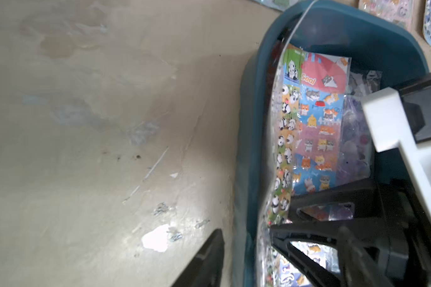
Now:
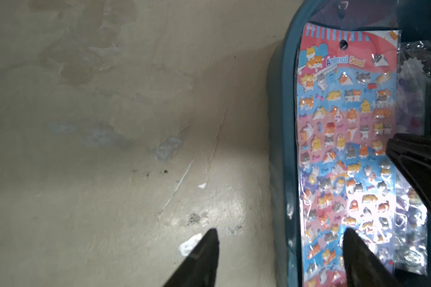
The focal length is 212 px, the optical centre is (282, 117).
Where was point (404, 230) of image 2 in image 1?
hidden
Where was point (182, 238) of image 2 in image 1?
[146, 228]
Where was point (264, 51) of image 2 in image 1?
[247, 54]
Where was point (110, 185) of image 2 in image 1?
[76, 165]
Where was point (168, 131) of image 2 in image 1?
[146, 116]
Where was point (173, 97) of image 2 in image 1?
[155, 84]
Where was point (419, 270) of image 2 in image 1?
hidden
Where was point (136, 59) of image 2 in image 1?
[122, 42]
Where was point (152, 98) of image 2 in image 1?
[134, 81]
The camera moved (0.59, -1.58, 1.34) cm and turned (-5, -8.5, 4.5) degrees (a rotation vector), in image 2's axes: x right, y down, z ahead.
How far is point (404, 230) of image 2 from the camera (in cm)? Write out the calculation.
Same point in image 1: hidden, so can't triangulate
Depth ~ 19.1 cm
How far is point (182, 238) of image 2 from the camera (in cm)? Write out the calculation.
Same point in image 1: (146, 228)
Lens distortion: small, but non-square pixels can throw off triangulation
Depth ~ 14.9 cm
